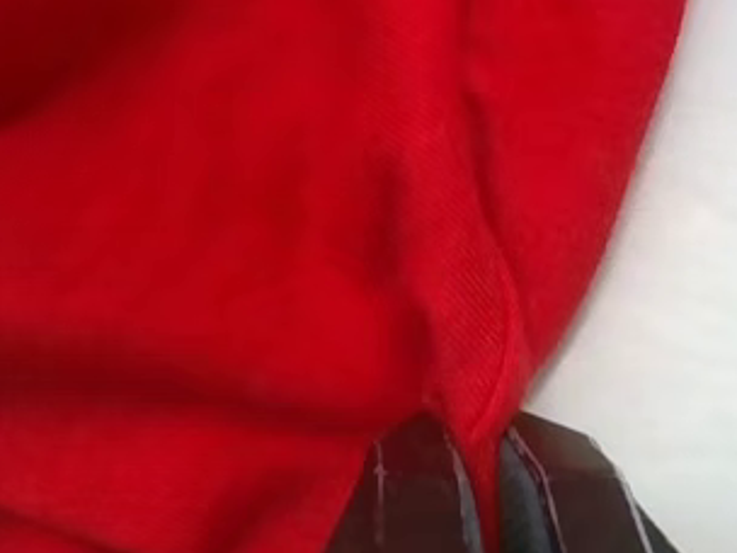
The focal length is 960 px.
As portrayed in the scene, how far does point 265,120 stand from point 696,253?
5.1 centimetres

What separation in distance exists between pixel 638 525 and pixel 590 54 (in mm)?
56

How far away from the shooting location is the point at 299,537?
9.5cm

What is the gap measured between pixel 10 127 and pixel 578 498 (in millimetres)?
80

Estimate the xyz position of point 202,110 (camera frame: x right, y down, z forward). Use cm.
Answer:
(-2.0, -2.0, 11.6)

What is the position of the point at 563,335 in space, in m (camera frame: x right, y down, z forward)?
(0.022, 0.007, 0.107)

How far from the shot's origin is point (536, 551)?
0.071 m

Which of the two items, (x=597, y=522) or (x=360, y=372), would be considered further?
(x=360, y=372)

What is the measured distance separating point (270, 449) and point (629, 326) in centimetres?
4.1

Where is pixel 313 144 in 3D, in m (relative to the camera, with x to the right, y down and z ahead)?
(-0.006, -0.015, 0.110)

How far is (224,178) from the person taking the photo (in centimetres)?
11.1

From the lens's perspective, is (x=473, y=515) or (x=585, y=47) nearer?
(x=473, y=515)

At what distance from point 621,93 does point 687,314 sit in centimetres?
2.5

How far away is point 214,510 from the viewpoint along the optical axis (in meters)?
0.095

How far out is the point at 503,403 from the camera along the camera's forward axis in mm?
86

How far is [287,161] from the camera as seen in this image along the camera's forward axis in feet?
0.362

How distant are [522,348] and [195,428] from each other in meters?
0.035

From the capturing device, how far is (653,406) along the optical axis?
0.101 metres

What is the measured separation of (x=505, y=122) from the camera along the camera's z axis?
0.340 feet

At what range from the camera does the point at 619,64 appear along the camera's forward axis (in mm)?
106

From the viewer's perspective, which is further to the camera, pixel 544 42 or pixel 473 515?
pixel 544 42
